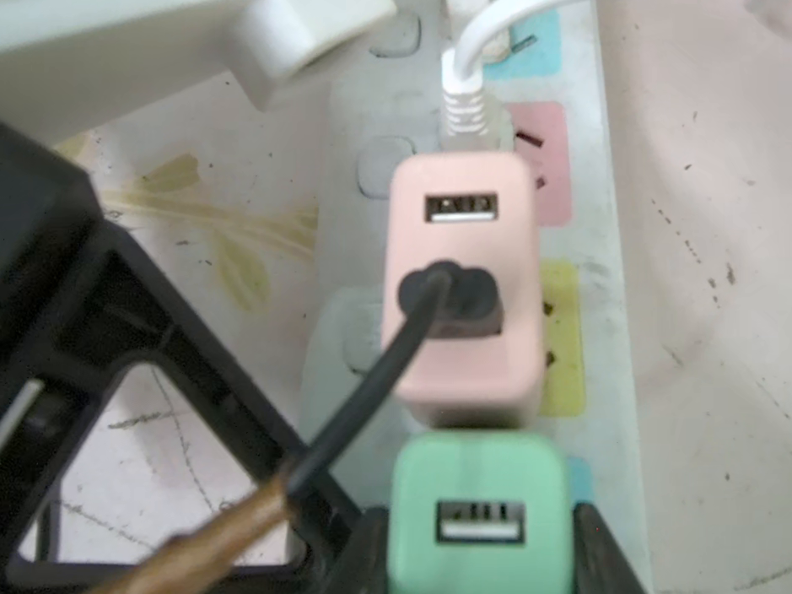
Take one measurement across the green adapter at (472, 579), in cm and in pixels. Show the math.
Actual span ≈ 2.5 cm
Edge pixels: (388, 579), (573, 579)
Span in the image = 573 - 388 = 185 px
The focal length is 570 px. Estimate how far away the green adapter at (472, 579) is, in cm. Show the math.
Depth = focal length * actual span / span in the image = 570 * 2.5 / 185 = 7.7 cm
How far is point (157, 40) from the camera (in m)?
0.09
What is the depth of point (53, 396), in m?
0.08
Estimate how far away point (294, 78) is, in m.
0.11
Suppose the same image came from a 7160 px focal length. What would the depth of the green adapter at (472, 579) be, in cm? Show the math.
Depth = focal length * actual span / span in the image = 7160 * 2.5 / 185 = 96.8 cm
